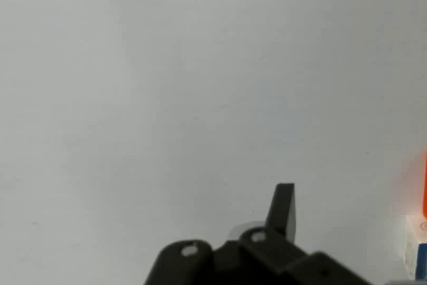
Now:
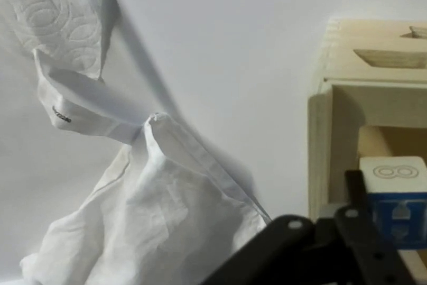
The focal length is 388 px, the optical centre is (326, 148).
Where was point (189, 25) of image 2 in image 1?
out of view
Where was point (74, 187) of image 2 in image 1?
out of view
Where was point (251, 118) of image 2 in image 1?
out of view
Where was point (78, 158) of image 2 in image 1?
out of view
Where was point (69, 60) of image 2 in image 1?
out of view
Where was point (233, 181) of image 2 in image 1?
out of view
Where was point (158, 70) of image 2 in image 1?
out of view
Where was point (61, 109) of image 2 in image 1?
out of view
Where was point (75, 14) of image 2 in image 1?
out of view
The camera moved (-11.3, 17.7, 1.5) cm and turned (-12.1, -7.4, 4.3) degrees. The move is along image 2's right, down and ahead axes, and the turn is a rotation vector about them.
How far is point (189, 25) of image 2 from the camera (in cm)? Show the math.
In image 1: out of view, so can't triangulate
Depth by eye ≈ 28.3 cm
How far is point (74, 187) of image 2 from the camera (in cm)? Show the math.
In image 1: out of view, so can't triangulate
Depth by eye ≈ 36.1 cm
